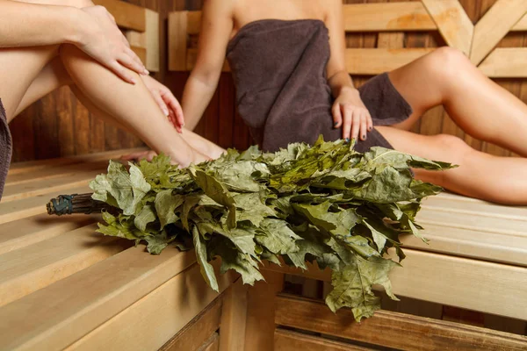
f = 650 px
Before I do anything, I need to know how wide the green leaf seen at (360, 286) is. ~9.3 cm
